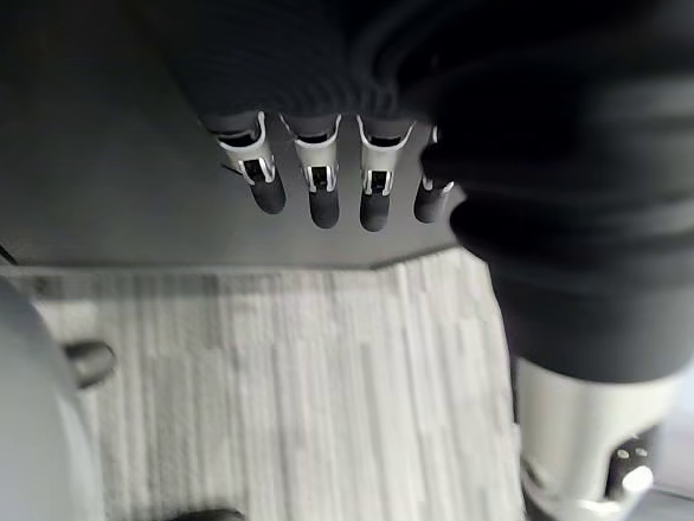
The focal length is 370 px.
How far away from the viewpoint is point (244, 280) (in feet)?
2.139

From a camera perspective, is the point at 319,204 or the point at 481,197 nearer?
the point at 481,197

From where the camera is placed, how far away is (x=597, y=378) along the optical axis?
84 millimetres

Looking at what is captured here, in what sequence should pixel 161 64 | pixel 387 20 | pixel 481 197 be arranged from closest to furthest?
pixel 387 20, pixel 481 197, pixel 161 64

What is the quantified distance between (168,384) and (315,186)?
52.8cm

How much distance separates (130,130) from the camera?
196mm

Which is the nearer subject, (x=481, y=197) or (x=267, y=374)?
(x=481, y=197)

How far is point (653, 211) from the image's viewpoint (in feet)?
0.200

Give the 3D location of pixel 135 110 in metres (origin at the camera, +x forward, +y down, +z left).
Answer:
(0.178, -0.069, 0.098)

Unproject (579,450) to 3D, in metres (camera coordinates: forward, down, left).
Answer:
(0.092, 0.049, -0.060)

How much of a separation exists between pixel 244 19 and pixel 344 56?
1.8cm

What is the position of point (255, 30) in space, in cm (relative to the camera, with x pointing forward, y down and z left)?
(6.7, -4.0, 1.6)

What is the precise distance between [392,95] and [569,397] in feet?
0.277

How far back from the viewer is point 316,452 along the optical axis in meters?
0.680

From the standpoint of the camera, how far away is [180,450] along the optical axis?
1.829 feet

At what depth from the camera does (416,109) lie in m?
0.077

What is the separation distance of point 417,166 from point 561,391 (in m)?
0.204

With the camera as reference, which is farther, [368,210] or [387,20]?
[368,210]

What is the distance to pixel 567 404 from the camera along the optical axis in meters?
0.092

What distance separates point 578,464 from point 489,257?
0.061 m

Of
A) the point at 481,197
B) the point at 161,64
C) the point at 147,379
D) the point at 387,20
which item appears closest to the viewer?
the point at 387,20

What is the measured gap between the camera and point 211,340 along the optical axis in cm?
60.5

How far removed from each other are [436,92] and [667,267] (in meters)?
0.052
